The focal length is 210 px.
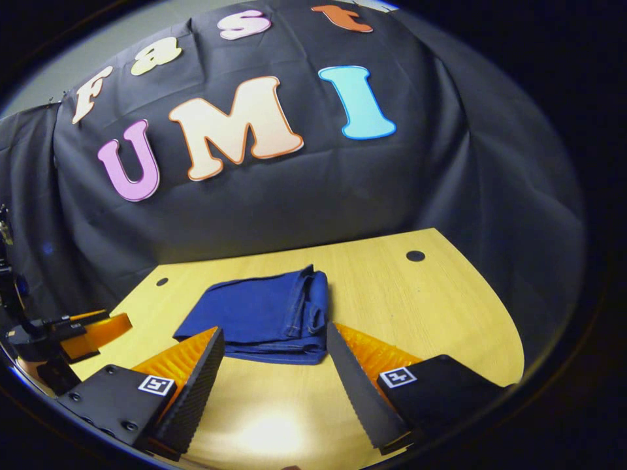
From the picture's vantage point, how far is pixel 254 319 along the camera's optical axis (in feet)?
1.246

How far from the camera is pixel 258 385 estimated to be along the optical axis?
26.6 cm

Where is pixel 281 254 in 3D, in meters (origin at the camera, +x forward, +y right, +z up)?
(0.686, -0.104, -0.073)

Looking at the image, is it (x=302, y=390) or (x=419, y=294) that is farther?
(x=419, y=294)

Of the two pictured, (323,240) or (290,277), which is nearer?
(290,277)

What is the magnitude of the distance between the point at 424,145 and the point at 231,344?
792 millimetres

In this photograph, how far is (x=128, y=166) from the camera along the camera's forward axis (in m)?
0.447

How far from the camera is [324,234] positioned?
0.676 meters

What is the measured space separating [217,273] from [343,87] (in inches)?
30.00

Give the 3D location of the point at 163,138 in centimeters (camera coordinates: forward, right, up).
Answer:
(43.7, -42.4, 33.7)

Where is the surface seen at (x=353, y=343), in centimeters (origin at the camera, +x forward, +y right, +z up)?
(11.7, 2.9, -7.8)

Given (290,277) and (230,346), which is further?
(290,277)

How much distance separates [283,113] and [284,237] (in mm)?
432

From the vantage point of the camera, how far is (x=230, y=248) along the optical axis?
0.666m

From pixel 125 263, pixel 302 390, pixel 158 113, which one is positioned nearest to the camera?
pixel 302 390

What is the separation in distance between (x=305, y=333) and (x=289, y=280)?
6.22 inches

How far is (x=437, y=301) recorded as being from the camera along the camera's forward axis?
0.395m

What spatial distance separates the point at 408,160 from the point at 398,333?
20.96 inches

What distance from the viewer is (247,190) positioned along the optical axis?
570 millimetres

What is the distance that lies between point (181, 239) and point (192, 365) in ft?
2.238

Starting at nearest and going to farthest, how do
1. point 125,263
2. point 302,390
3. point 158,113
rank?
point 302,390, point 158,113, point 125,263

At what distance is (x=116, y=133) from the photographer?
37.0 cm

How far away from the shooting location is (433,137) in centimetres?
52.4
